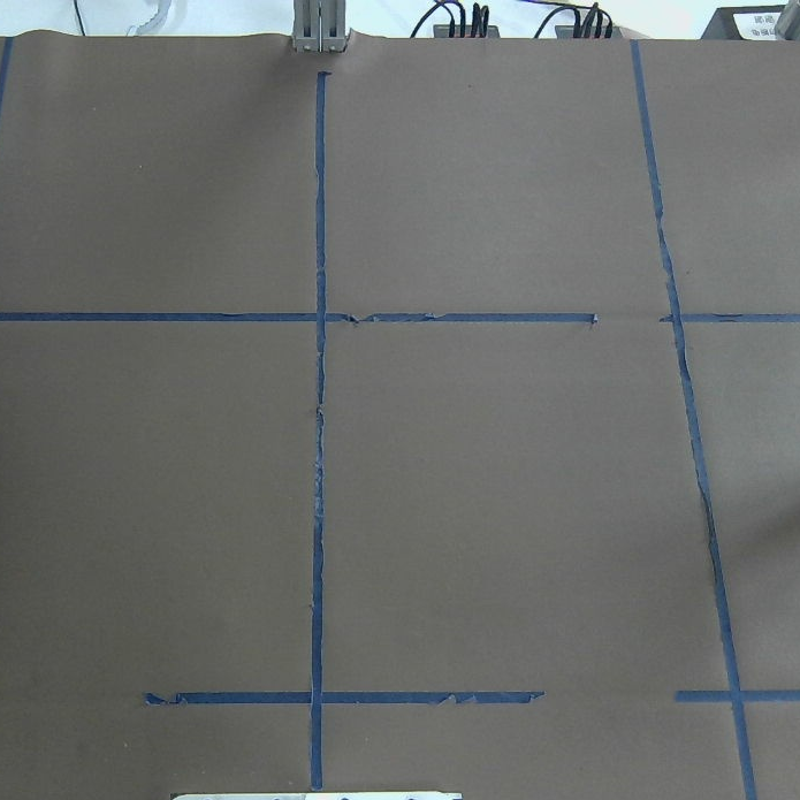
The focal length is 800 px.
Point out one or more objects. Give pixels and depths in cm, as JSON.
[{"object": "aluminium profile post", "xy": [318, 27], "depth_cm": 99.3}]
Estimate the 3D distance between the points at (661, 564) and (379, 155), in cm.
57.0
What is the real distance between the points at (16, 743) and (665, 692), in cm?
61.0
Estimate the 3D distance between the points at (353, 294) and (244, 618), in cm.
37.6
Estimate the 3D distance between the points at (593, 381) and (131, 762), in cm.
60.3
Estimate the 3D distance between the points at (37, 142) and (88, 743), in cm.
69.2
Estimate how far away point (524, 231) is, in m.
0.937
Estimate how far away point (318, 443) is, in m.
0.845
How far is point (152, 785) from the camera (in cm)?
73.1
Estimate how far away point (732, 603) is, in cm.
78.9
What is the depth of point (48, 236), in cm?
93.3
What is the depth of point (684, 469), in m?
0.836
